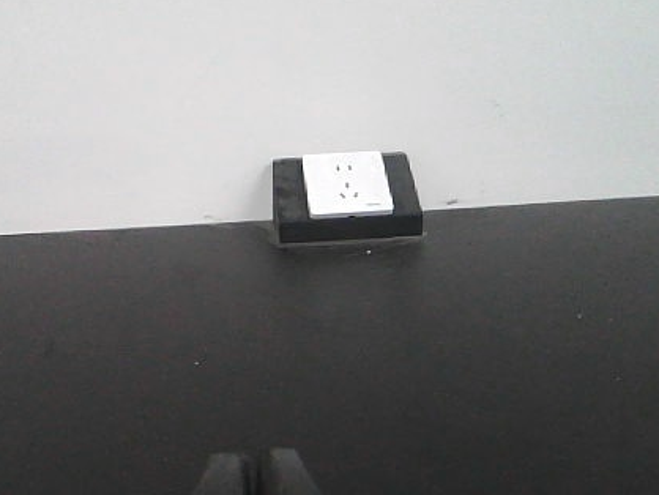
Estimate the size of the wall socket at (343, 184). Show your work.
True span ≈ 8.3 cm
Opposite edges: (306, 187), (386, 182)
Span in pixels = sqrt((386 - 306)^2 + (187 - 182)^2) = 80 px
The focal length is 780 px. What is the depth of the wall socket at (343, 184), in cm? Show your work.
Distance from the camera = focal length * true span / span in pixels = 780 * 8.3 / 80 = 80.9 cm
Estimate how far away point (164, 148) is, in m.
0.835
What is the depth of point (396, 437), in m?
0.440
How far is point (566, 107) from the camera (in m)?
0.844
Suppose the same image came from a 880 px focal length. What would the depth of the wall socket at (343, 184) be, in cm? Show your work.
Distance from the camera = focal length * true span / span in pixels = 880 * 8.3 / 80 = 91.3 cm
